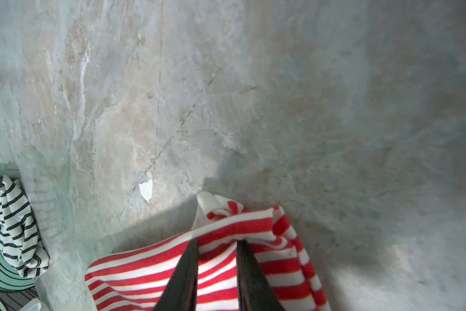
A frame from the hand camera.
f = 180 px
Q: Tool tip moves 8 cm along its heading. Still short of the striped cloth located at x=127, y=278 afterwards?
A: No
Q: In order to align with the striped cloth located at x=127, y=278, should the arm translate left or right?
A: left
